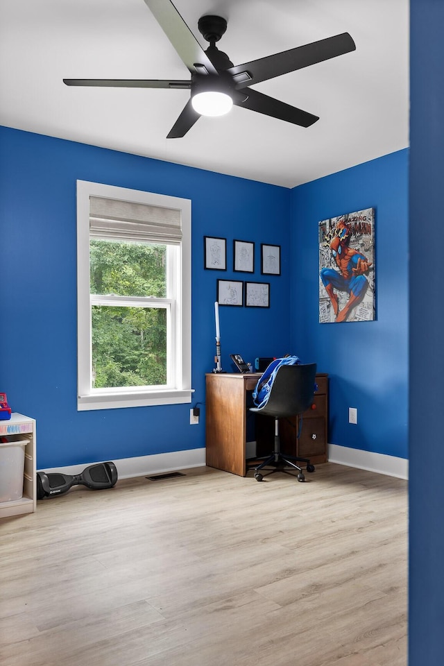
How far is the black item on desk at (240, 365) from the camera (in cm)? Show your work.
Endpoints: (235, 354), (245, 373)
Real size ≈ 18.9 cm
Size in the image = √((245 − 235)² + (373 − 354)²) = 21 px
Focal length ≈ 530 px
Depth = focal length × real size ÷ size in the image = 530 × 18.9 ÷ 21 = 477.0 cm
